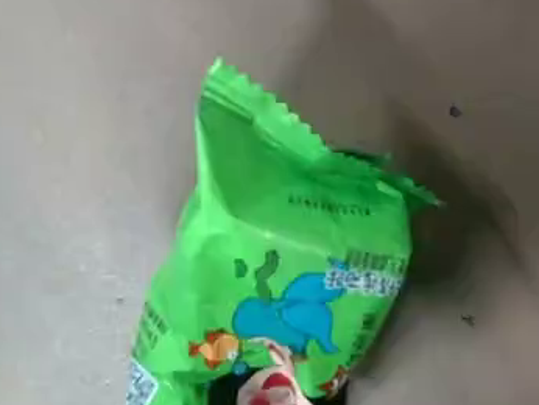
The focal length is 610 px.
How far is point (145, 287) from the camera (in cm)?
16.5
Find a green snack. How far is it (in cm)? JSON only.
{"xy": [278, 282], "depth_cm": 11.9}
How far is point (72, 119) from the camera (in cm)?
15.4
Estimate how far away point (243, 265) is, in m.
0.116
